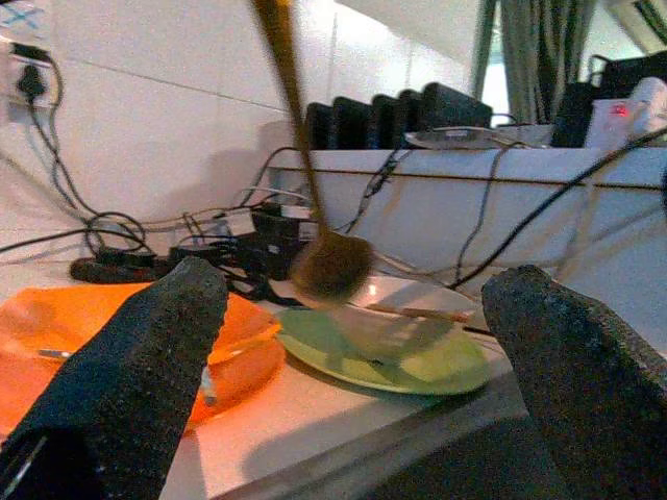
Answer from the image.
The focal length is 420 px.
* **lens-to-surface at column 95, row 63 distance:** 64.8 cm
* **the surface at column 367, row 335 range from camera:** 37.5 cm
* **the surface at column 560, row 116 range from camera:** 50.5 cm
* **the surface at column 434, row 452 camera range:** 29.0 cm
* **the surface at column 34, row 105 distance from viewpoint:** 61.3 cm
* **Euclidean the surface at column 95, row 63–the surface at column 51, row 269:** 32.6 cm
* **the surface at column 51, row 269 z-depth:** 64.3 cm
